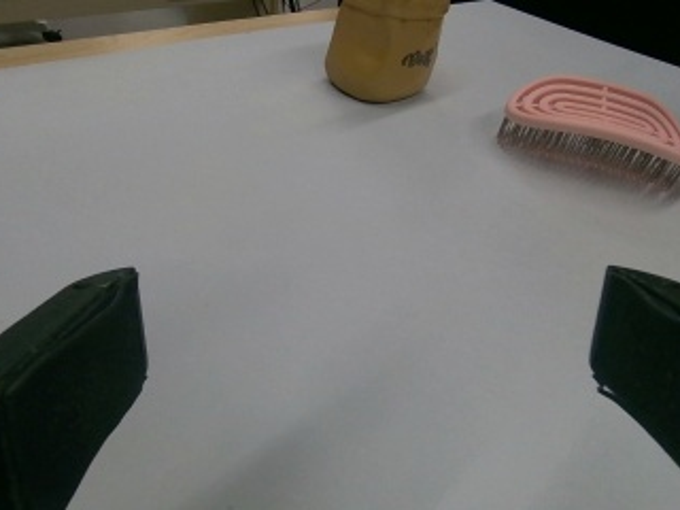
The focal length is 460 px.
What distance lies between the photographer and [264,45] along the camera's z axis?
406 mm

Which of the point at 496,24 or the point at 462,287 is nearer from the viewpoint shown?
the point at 462,287

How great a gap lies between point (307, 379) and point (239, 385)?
0.079ft

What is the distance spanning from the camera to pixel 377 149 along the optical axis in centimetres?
29.5

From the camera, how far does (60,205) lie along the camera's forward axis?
0.703ft

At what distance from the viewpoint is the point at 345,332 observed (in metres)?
0.18

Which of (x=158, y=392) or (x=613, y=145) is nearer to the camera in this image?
(x=158, y=392)

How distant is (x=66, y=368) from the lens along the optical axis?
63 mm

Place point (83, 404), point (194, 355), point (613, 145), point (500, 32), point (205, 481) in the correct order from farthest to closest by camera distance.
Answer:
point (500, 32), point (613, 145), point (194, 355), point (205, 481), point (83, 404)

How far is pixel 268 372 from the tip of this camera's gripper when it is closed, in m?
0.07

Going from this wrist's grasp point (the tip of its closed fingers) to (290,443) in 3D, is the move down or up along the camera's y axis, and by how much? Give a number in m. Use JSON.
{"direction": "down", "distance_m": 0.053}

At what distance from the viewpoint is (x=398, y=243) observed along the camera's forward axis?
22.9cm

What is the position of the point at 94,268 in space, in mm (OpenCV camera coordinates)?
(-103, 6, 188)

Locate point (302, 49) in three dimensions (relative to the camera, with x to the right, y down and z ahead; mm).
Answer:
(-33, -183, 409)

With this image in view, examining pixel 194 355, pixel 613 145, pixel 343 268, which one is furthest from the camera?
pixel 613 145

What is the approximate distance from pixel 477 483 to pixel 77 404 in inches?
4.93

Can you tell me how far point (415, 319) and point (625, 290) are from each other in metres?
0.11

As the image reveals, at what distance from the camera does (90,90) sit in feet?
0.99

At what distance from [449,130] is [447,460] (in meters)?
0.24

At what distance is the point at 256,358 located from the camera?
0.552ft

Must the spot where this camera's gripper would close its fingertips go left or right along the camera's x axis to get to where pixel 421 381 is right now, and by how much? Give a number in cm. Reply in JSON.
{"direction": "right", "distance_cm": 2.6}

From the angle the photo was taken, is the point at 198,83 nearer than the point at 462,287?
No

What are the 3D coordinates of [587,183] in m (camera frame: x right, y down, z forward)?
(0.157, -0.045, 0.300)

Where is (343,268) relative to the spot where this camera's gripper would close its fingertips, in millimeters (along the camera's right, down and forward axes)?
(-3, -1, 96)

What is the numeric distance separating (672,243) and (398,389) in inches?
7.80

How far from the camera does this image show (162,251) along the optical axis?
20.1 cm

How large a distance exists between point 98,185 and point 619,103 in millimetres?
332
